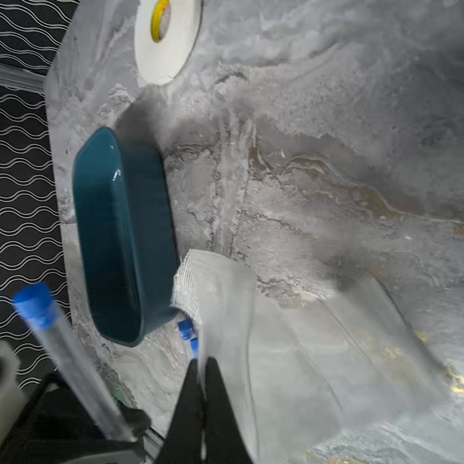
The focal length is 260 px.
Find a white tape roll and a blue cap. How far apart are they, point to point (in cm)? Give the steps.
White tape roll: at (163, 39), depth ≈ 29.7 cm
Blue cap: at (34, 300), depth ≈ 12.5 cm
Offset in the image plane ≈ 23.5 cm
Depth offset = 29.7 − 12.5 = 17.2 cm
Distance = √(offset in the image plane² + depth offset²) = √(23.5² + 17.2²) = 29.1 cm
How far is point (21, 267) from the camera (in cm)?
67.3
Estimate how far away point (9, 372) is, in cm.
17.1
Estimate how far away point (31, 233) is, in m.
0.696
